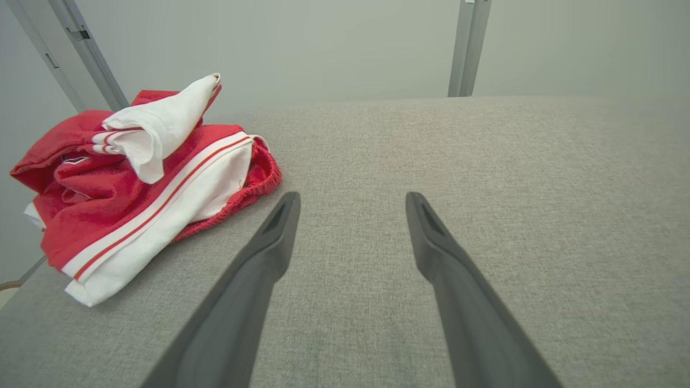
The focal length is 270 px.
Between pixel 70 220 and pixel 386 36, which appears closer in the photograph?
pixel 70 220

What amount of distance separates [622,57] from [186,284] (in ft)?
3.31

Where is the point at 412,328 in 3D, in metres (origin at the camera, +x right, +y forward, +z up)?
(0.040, 0.156, -0.088)

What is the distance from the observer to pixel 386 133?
324 millimetres

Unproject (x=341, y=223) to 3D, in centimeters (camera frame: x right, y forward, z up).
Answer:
(-0.3, 21.7, -3.3)

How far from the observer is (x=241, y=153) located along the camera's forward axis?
23.4 cm

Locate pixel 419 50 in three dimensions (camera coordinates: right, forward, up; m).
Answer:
(0.186, 0.659, 0.337)

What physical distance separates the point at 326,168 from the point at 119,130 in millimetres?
175

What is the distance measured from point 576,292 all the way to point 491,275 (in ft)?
0.17

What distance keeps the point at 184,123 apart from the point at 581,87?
0.92 metres

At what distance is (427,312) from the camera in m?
0.16

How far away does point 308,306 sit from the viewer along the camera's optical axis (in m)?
0.17

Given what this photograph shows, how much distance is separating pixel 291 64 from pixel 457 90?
1.505 feet

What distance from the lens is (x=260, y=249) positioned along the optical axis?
0.08 metres

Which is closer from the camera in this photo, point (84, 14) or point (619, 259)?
point (619, 259)

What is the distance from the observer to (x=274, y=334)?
0.16 meters

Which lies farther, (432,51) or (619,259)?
(432,51)

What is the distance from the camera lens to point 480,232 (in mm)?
198

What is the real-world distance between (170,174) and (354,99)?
601 millimetres

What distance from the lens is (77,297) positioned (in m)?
0.17

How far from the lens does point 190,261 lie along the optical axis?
0.20 m

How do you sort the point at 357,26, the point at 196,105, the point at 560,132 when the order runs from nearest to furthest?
the point at 196,105
the point at 560,132
the point at 357,26

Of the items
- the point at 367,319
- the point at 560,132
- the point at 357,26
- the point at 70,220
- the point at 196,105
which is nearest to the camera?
the point at 367,319
